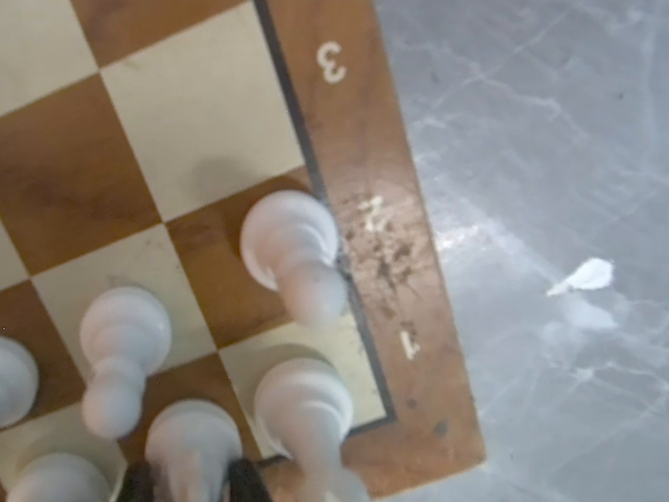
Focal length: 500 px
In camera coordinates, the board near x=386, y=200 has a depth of 0.09 meters.
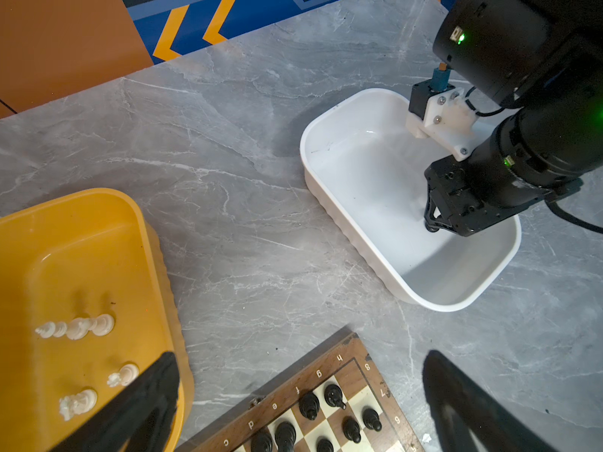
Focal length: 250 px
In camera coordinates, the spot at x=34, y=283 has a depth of 0.28 meters.
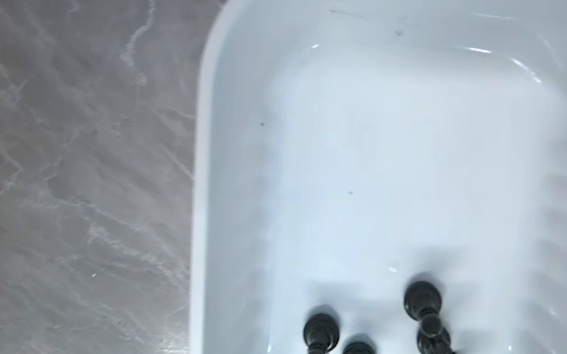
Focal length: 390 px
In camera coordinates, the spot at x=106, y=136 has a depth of 0.22 meters.
